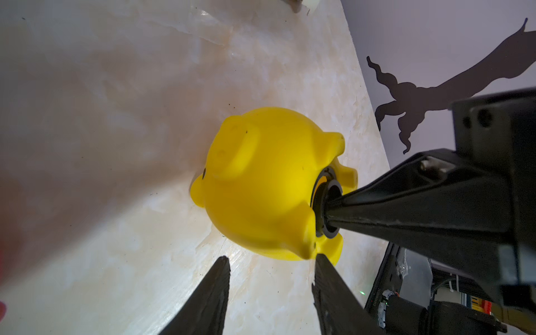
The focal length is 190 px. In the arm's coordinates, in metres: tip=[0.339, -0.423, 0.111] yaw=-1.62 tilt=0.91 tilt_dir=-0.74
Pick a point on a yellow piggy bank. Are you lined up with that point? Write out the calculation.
Yellow piggy bank: pixel (270, 151)
Going straight down, the gripper lands at: (203, 236)
Gap right in the image ~ 0.000 m
Gap up in the image ~ 0.056 m
Image right, in the arm's axes = (cos(yaw), sin(yaw)) = (cos(-1.62), sin(-1.62)) = (-0.049, -0.999)
Image up, in the arm's axes = (-sin(yaw), cos(yaw)) = (0.999, -0.049)
Move = gap right * image right + gap up * image up = 0.000 * (-0.049, -0.999) + 0.056 * (0.999, -0.049) = (0.056, -0.003) m
Target = tip + move = (0.339, -0.423) + (0.056, -0.003) = (0.395, -0.426) m
Distance to move = sqrt(0.056**2 + (-0.003)**2) = 0.056 m
Lined up (within 0.02 m)? 0.056 >= 0.02, so no
